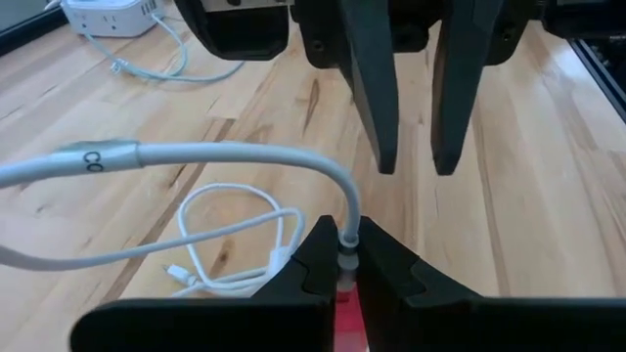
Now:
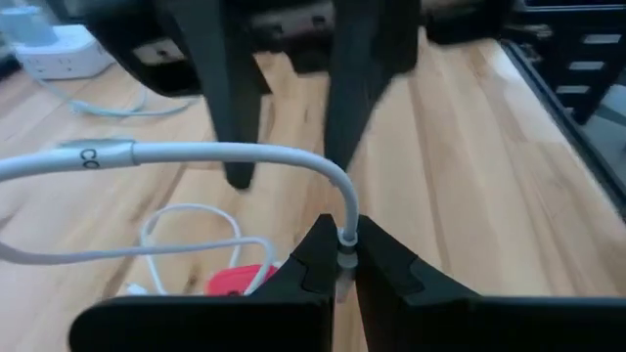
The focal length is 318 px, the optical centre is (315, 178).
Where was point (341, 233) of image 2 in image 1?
on the gripper
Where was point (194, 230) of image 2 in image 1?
[227, 204]
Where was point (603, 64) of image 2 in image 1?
out of view
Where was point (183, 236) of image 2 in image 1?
[215, 209]
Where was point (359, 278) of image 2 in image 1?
on the gripper
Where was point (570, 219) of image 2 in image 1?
out of view
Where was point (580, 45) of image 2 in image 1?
out of view
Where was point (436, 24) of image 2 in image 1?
moved
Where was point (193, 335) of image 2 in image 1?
on the gripper
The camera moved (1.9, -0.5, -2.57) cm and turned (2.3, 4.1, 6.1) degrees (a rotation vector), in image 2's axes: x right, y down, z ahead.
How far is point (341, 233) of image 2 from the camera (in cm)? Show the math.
Same point in image 1: it moves with the camera, so can't triangulate
Depth by eye ~ 9.2 cm
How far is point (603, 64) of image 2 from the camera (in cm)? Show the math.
Same point in image 1: out of view, so can't triangulate
Depth by eye ~ 50.4 cm
